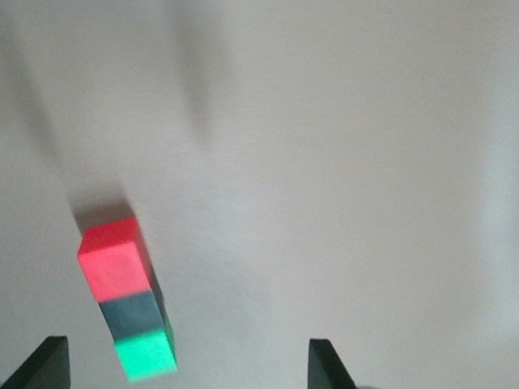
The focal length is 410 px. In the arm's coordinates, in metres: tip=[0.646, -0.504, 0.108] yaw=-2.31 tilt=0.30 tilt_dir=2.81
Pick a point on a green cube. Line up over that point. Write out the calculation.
Green cube: at (145, 353)
Spot straight below the gripper: (178, 252)
Offset right in the picture ≈ -0.024 m
Offset up in the picture ≈ -0.053 m
Picture right, in the arm's axes = (cos(yaw), sin(yaw)) = (cos(-2.31), sin(-2.31)) = (-0.674, -0.739)
Picture up, in the arm's axes = (-sin(yaw), cos(yaw)) = (0.739, -0.674)
Move = offset right × picture right + offset up × picture up = -0.024 × (-0.674, -0.739) + (-0.053) × (0.739, -0.674) = (-0.023, 0.053) m
Goal = tip + move = (0.646, -0.504) + (-0.023, 0.053) = (0.623, -0.451) m
Distance to move = √((-0.023)² + 0.053²) = 0.058 m
Lined up before the move (within 0.02 m)? 0.058 ≥ 0.02, so no
